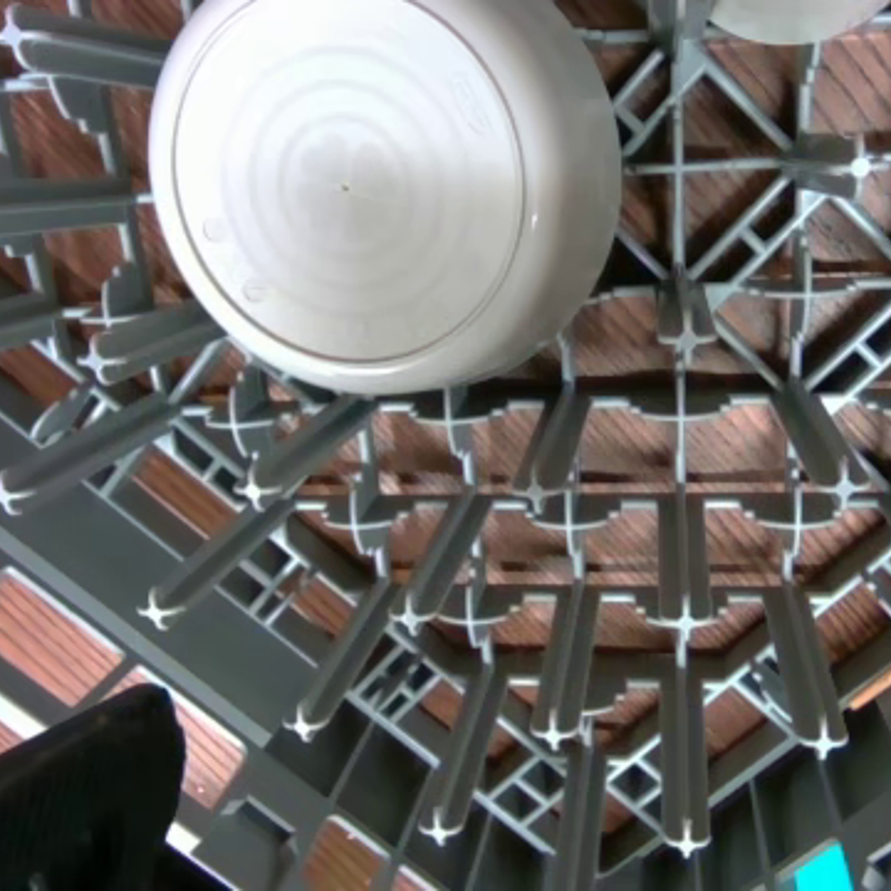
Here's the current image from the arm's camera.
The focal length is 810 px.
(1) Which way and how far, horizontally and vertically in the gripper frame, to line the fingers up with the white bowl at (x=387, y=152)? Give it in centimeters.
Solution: 3.9 centimeters left, then 5.3 centimeters up
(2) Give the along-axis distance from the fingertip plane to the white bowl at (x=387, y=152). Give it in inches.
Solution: approx. 4.5 inches
